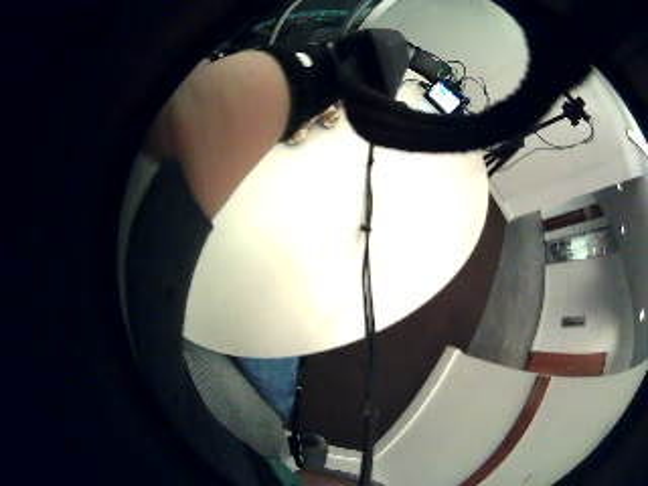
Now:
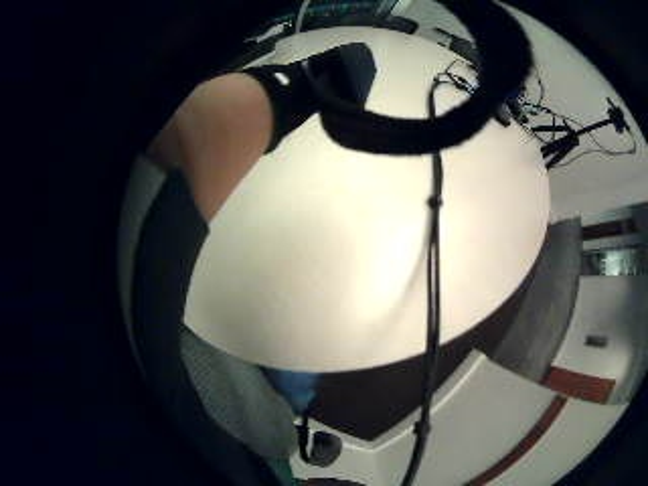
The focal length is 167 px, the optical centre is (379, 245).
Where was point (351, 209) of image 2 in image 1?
[302, 229]
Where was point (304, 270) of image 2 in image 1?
[271, 276]
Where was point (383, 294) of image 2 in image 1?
[330, 291]
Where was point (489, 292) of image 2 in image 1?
[423, 287]
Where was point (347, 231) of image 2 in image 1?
[300, 246]
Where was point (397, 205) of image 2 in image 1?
[337, 223]
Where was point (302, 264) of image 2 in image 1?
[269, 271]
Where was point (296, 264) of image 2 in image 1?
[265, 272]
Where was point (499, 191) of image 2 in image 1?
[432, 201]
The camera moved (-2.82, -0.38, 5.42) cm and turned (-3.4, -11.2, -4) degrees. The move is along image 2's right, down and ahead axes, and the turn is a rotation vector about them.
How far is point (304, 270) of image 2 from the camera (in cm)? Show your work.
In image 1: (271, 276)
Lens distortion: too large to triangulate
Estimated depth ≈ 13.3 cm
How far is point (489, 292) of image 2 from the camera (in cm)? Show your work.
In image 1: (423, 287)
Lens distortion: too large to triangulate
Estimated depth ≈ 17.3 cm
